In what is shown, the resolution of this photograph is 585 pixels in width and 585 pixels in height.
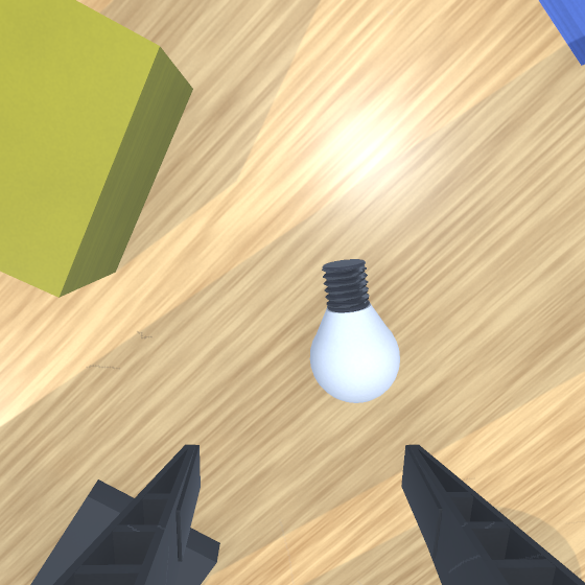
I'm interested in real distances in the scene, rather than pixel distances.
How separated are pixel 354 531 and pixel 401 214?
126 millimetres

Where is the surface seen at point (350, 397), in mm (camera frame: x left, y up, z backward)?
(-18, -32, -127)

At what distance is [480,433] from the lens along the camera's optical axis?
16.0 cm

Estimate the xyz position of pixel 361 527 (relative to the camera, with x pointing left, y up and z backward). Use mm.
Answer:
(-28, -94, -168)

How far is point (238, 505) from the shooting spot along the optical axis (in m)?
0.16

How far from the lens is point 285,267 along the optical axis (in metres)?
0.14

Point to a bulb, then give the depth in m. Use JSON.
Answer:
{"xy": [352, 338], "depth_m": 0.124}

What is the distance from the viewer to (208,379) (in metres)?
0.15

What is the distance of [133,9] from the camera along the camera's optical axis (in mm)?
125

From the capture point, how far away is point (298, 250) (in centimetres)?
14.3

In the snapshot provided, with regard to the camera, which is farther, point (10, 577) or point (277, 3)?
point (10, 577)

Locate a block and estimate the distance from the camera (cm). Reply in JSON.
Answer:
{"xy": [77, 139], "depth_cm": 9.8}

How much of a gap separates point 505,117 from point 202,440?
154mm

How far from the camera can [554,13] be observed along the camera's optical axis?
0.412 ft

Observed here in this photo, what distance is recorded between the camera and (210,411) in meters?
0.15

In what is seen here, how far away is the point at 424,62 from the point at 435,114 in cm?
1.6
